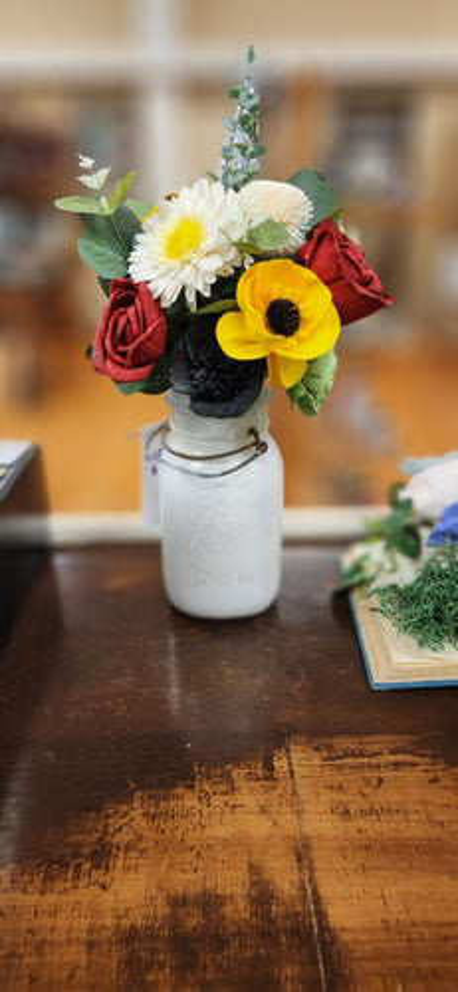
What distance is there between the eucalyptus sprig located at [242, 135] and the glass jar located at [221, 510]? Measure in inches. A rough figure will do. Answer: Around 12 in
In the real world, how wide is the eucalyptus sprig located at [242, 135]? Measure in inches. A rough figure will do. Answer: Around 1 in
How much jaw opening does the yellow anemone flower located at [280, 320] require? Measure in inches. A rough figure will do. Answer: Around 3 in
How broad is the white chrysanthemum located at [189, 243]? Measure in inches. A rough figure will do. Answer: Around 4 in
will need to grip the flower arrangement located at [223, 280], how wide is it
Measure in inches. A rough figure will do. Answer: Around 10 in
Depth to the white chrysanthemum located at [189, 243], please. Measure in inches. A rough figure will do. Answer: Around 27 in
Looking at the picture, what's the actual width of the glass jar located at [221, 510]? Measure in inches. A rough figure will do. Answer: Around 4 in
